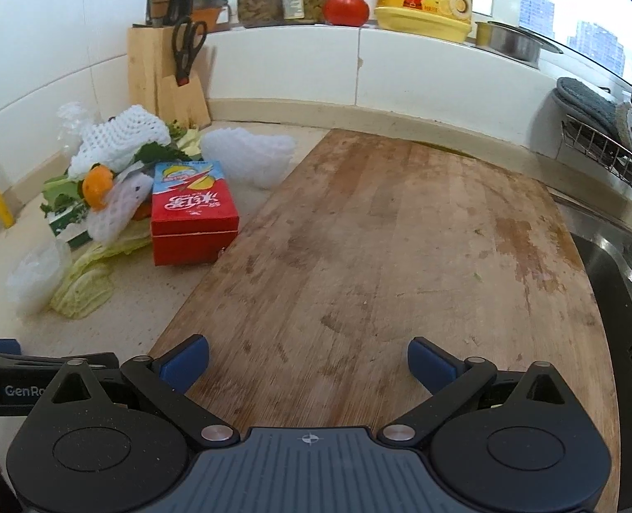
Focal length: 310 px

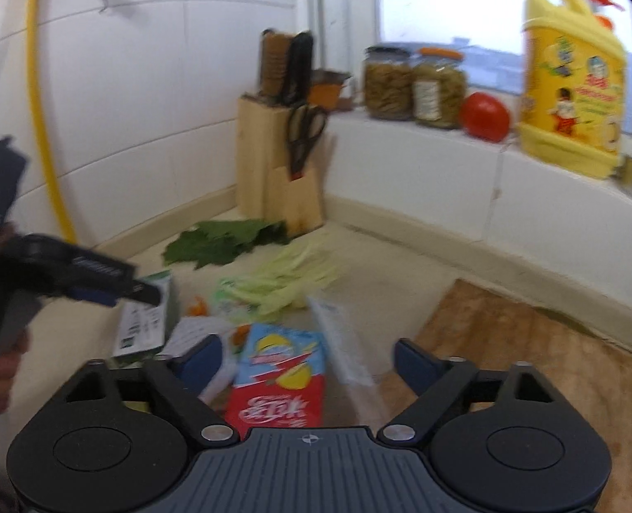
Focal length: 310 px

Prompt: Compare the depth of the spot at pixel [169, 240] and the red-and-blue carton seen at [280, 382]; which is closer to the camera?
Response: the red-and-blue carton seen at [280, 382]

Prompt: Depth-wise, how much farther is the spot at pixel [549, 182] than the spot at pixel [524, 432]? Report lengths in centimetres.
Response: 22.5 centimetres

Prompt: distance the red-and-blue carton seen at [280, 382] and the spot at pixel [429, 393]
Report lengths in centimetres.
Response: 15.5 centimetres

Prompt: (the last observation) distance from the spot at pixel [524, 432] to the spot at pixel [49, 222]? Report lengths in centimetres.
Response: 52.7 centimetres

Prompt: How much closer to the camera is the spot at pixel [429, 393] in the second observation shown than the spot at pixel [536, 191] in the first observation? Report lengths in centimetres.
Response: 22.3 centimetres

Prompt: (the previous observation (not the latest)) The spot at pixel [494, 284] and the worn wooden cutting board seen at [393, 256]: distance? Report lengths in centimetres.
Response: 7.5 centimetres

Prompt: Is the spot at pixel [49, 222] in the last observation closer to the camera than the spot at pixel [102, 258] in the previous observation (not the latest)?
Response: no

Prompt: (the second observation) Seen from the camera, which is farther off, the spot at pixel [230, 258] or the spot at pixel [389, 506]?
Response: the spot at pixel [230, 258]

